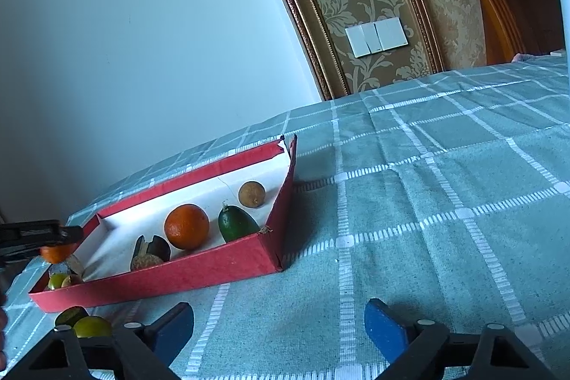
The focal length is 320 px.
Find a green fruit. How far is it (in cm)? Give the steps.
Location: (236, 224)
Edges: (218, 225), (249, 214)
Apparent size = √((249 - 218)² + (225 - 214)²) = 33 px
Physical size ≈ 2.6 cm
Distance from the camera = focal length × physical size / apparent size = 320 × 2.6 / 33 = 25.2 cm
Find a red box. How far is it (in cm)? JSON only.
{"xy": [253, 255], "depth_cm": 21.6}
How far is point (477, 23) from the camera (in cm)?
77.1
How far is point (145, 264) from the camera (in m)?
0.26
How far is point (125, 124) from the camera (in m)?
0.86
